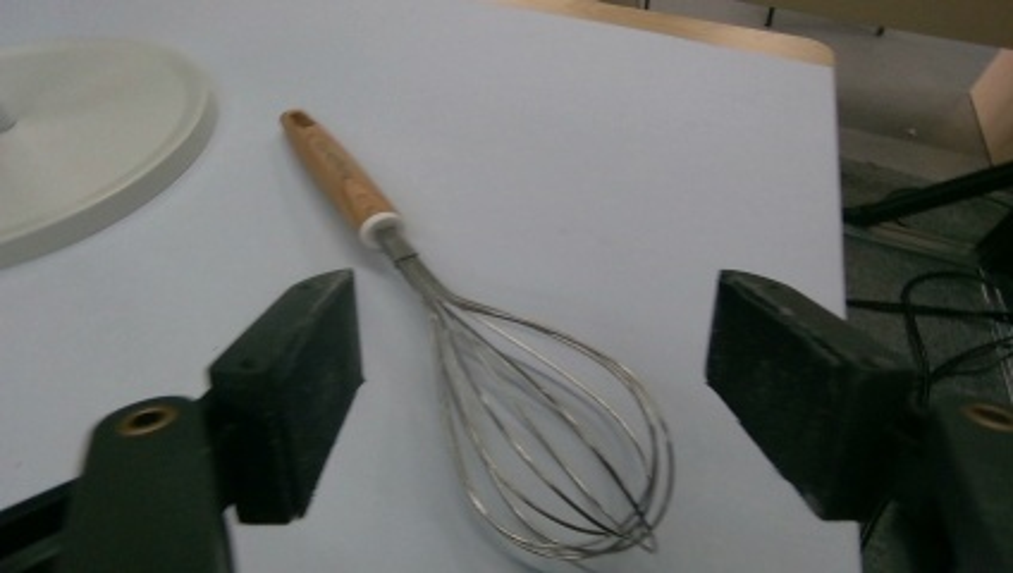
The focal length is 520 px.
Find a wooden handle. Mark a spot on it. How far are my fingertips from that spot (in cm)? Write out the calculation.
Where the fingertips would meet: pixel (546, 326), depth ≈ 11.2 cm
Wooden handle: pixel (342, 180), depth ≈ 23.0 cm
Forward = object depth − fingertip depth = 23.0 − 11.2 = 11.8 cm
Right of the fingertips ≈ -8.1 cm
Down from the fingertips ≈ -5.6 cm
Total distance = √(forward² + right² + down²) = √(11.8² + (-8.1)² + (-5.6)²) = 15.4 cm
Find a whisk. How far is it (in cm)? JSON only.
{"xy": [565, 459], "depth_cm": 17.0}
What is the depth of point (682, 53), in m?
0.359
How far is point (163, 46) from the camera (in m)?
0.332
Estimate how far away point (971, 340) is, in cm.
108.5
